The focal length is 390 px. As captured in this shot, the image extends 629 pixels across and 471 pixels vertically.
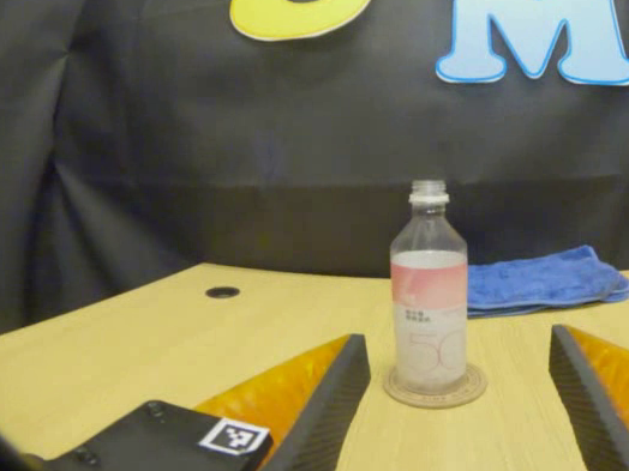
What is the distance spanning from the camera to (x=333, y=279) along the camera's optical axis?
0.68 meters

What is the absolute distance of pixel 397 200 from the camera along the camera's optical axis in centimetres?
61.8

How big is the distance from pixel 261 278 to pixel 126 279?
0.37 meters

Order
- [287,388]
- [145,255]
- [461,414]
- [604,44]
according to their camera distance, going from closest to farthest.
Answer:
[287,388] → [461,414] → [604,44] → [145,255]

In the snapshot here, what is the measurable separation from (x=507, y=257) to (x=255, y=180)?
46.4cm

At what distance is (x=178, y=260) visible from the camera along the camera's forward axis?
79.7 centimetres

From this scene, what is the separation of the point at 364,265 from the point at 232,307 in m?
0.24

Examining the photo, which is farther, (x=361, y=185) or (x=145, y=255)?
(x=145, y=255)

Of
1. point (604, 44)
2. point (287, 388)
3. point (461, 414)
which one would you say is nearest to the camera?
point (287, 388)

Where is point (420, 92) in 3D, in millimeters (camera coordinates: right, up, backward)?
(165, 265, -568)

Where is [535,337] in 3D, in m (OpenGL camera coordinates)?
(0.241, -0.146, -0.378)

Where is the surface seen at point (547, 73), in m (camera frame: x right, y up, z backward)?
(0.377, 0.306, -0.497)

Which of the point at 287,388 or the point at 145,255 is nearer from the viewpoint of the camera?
the point at 287,388

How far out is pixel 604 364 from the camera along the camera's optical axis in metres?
0.10

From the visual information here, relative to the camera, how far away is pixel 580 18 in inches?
17.72

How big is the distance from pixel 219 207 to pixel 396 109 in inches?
15.21

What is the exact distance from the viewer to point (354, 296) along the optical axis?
587 mm

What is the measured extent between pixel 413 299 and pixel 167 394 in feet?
0.84

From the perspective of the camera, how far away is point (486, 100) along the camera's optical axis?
538 millimetres

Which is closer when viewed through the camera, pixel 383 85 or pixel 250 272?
pixel 383 85

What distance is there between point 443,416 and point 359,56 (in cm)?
60.5

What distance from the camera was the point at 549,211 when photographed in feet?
1.79

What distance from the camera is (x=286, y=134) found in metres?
0.65
